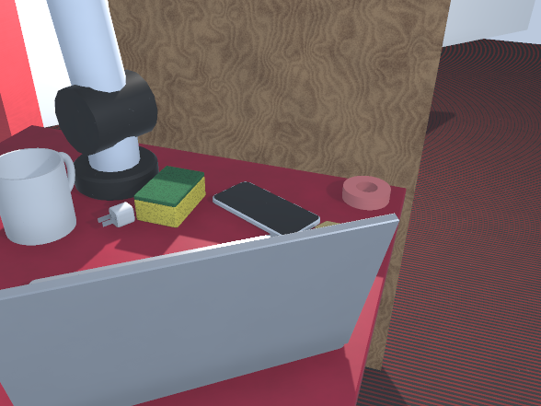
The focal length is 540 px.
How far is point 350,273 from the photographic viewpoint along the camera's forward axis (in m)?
0.445

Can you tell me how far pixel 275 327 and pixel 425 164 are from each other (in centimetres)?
226.6

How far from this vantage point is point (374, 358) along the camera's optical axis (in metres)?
1.470

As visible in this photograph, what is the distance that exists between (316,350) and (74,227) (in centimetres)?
38.5

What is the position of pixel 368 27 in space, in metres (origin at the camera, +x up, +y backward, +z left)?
(0.338, -1.053, -0.189)

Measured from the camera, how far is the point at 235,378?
513mm

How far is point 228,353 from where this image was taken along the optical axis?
47.3 centimetres

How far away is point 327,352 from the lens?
0.544 m

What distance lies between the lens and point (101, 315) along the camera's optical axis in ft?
1.221

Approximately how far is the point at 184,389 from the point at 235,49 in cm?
83.2

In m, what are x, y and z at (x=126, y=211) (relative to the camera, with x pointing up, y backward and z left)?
(-0.011, -0.726, 0.193)

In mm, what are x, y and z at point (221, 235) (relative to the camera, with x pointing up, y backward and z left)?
(-43, -721, 66)

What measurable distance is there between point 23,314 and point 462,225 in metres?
2.013

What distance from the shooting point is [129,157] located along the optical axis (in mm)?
797

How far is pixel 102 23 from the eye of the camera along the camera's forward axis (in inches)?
28.26

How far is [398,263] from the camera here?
1.294 meters
